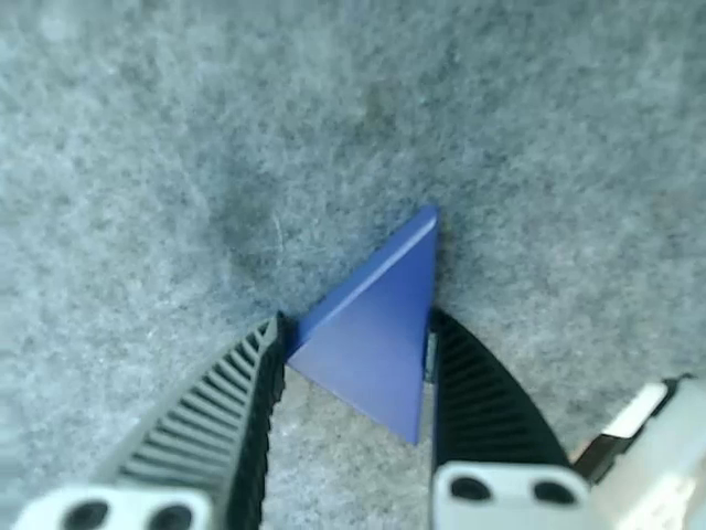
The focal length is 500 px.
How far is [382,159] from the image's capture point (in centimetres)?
9.3

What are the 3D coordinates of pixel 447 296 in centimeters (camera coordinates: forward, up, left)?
(11.0, -0.8, -2.3)

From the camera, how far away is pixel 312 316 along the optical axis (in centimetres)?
10.6

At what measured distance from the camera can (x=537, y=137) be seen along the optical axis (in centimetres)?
9.5

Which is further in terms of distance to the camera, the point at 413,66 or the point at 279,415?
the point at 279,415

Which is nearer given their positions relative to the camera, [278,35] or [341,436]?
[278,35]

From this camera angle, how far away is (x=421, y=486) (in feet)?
0.47

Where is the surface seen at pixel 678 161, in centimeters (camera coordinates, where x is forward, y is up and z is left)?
(10.5, 2.0, -7.0)

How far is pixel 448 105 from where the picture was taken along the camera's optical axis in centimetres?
9.0

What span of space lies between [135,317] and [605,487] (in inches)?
5.15

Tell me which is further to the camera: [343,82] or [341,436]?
[341,436]

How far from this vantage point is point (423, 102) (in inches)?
3.49

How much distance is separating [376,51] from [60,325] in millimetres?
81

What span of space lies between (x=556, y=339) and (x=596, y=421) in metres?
0.03

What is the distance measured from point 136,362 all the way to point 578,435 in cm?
11.6

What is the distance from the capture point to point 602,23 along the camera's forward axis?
0.09m

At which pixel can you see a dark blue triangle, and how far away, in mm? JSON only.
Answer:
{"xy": [370, 331], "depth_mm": 105}

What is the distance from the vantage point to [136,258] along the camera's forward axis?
0.317 feet
